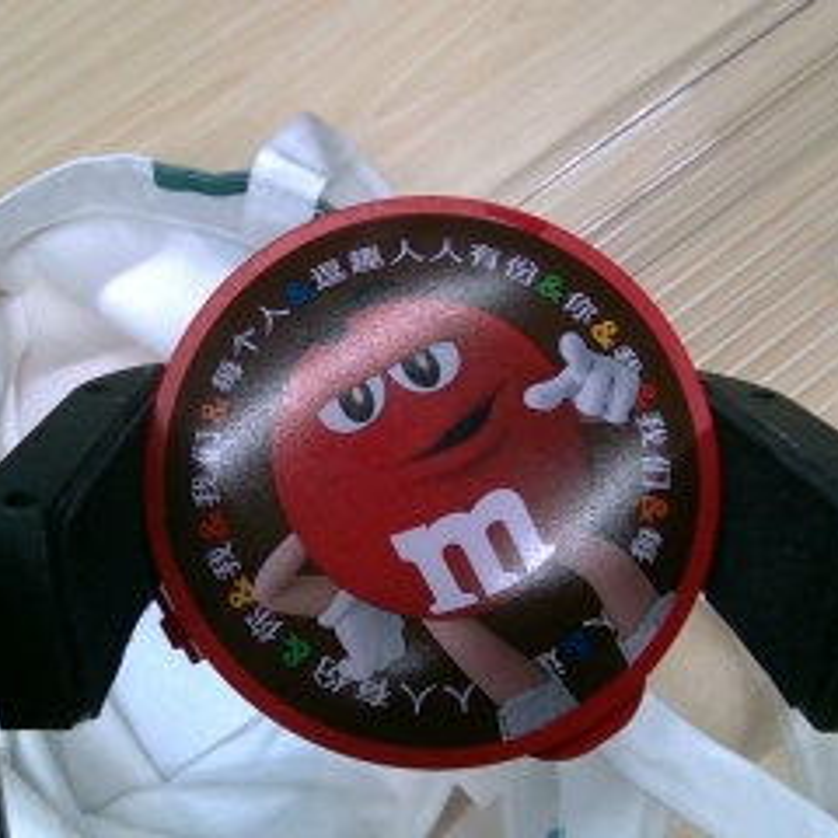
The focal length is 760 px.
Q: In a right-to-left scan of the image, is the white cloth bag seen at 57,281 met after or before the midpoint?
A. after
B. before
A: A. after
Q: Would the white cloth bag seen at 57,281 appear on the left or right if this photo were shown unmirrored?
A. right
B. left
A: B. left
